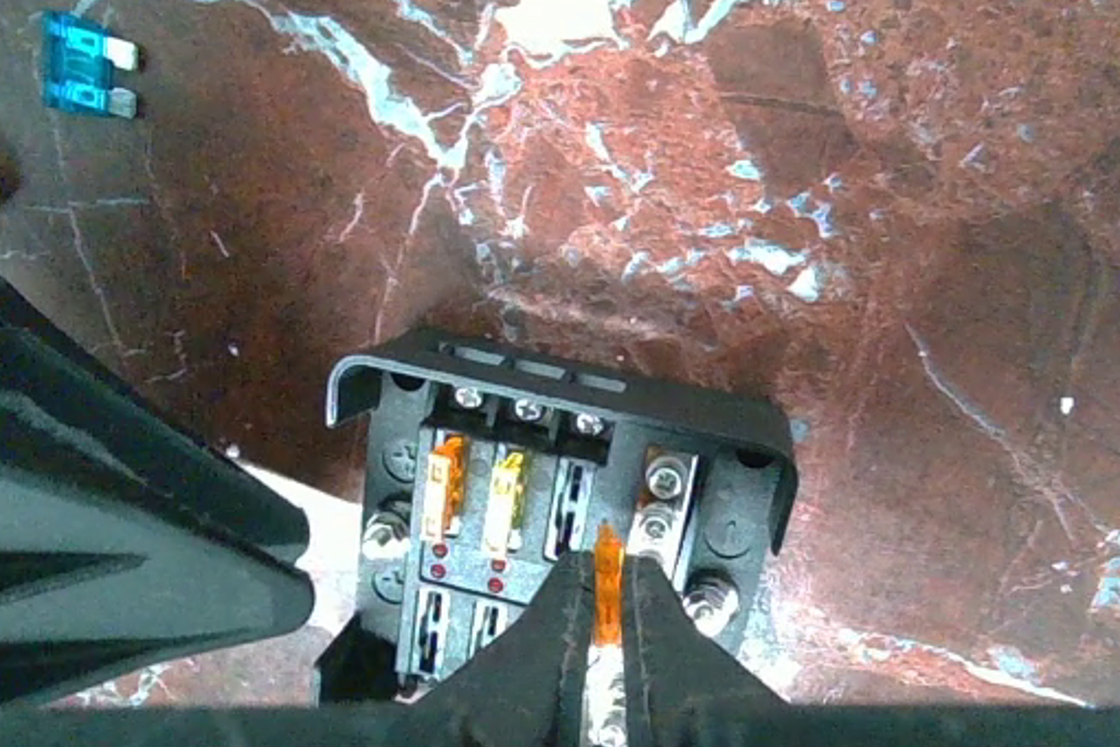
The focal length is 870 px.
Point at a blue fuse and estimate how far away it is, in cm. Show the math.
Position in the image: (82, 53)
Edge pixels: (43, 62), (137, 66)
Apparent size = sqrt((137 - 43)^2 + (66 - 62)^2) = 94 px
Real size ≈ 2.0 cm
Distance from the camera = focal length * real size / apparent size = 870 * 2.0 / 94 = 18.5 cm
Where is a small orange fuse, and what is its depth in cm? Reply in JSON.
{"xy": [609, 548], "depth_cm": 14.7}
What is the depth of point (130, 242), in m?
0.190
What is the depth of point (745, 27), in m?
0.157
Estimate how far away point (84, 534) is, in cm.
13.9
